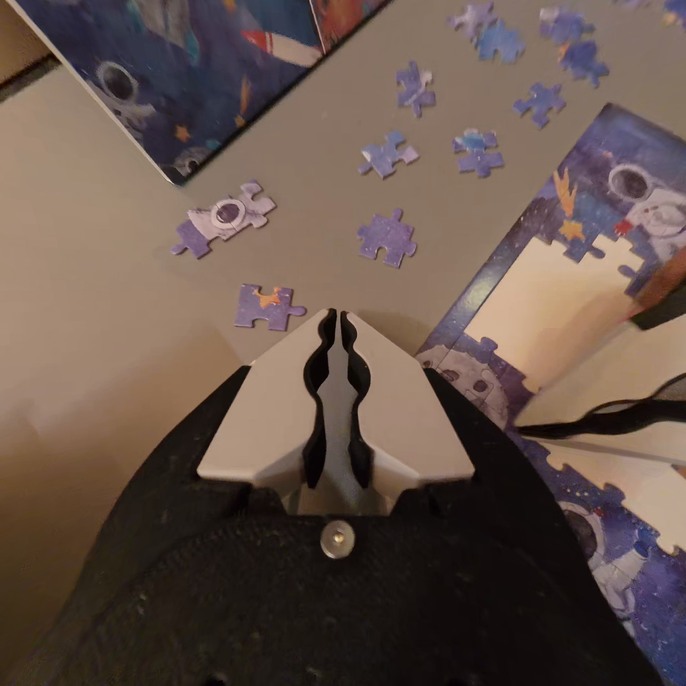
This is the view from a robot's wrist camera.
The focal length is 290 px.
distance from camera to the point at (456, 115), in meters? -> I'd say 0.206 meters.
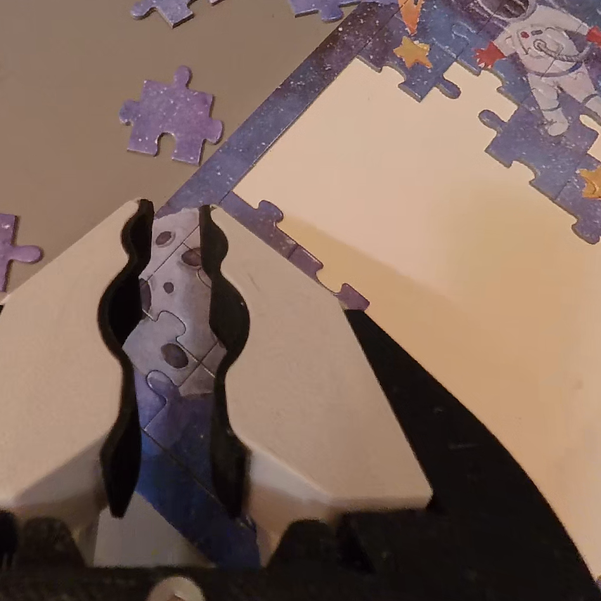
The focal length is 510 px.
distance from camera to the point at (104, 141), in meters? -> I'd say 0.173 meters.
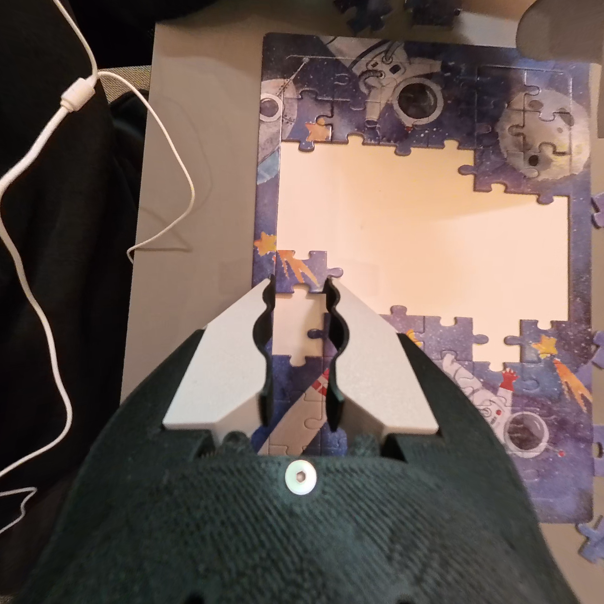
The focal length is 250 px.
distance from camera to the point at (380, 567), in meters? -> I'd say 0.039 meters.
